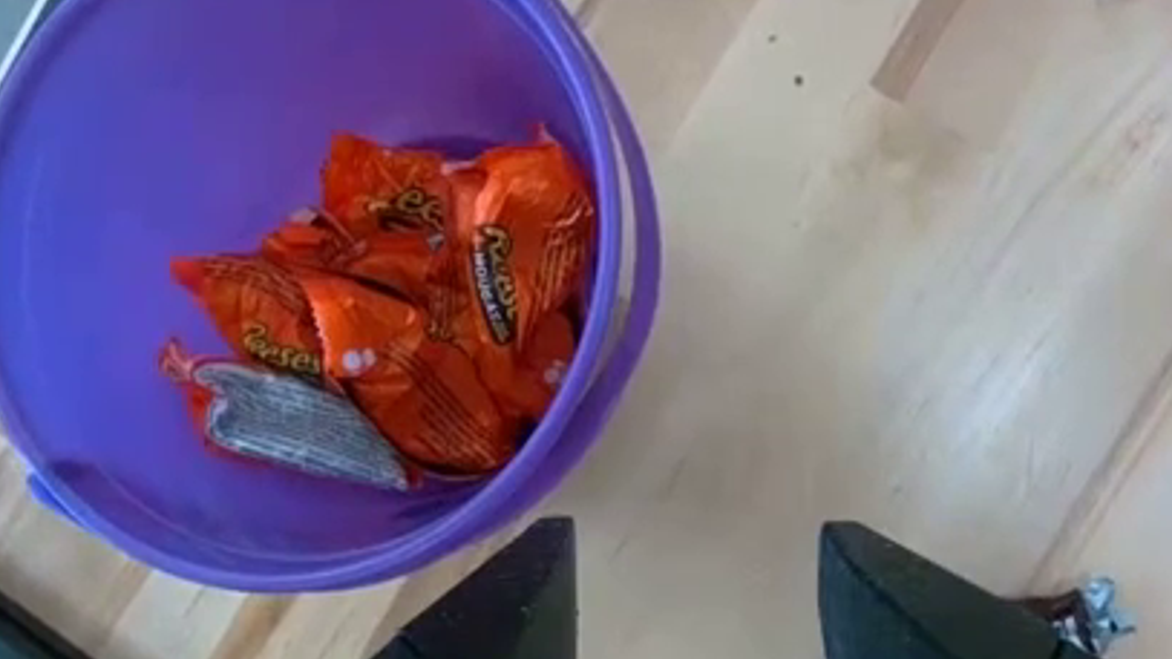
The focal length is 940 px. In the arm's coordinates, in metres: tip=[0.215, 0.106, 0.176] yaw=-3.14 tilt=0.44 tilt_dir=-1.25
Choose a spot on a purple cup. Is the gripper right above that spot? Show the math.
Purple cup: at (303, 15)
Spot straight below the gripper: (738, 500)
Gap right in the image ≈ -0.103 m
Gap up in the image ≈ 0.122 m
Image right, in the arm's axes = (cos(yaw), sin(yaw)) = (cos(-3.14), sin(-3.14)) = (-1.000, -0.002)
Image up, in the arm's axes = (-sin(yaw), cos(yaw)) = (0.002, -1.000)
Move = gap right × image right + gap up × image up = -0.103 × (-1.000, -0.002) + 0.122 × (0.002, -1.000) = (0.103, -0.122) m
Target = tip + move = (0.215, 0.106) + (0.103, -0.122) = (0.318, -0.016) m
Distance to move = √(0.103² + (-0.122)²) = 0.160 m
Lined up (within 0.02 m)? 0.160 ≥ 0.02, so no
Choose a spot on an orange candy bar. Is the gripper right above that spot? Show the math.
Orange candy bar: at (251, 297)
Spot straight below the gripper: (738, 500)
Gap right in the image ≈ -0.132 m
Gap up in the image ≈ 0.057 m
Image right, in the arm's axes = (cos(yaw), sin(yaw)) = (cos(-3.14), sin(-3.14)) = (-1.000, -0.002)
Image up, in the arm's axes = (-sin(yaw), cos(yaw)) = (0.002, -1.000)
Move = gap right × image right + gap up × image up = -0.132 × (-1.000, -0.002) + 0.057 × (0.002, -1.000) = (0.132, -0.057) m
Target = tip + move = (0.215, 0.106) + (0.132, -0.057) = (0.347, 0.049) m
Distance to move = √(0.132² + (-0.057)²) = 0.144 m
Lined up (within 0.02 m)? 0.144 ≥ 0.02, so no
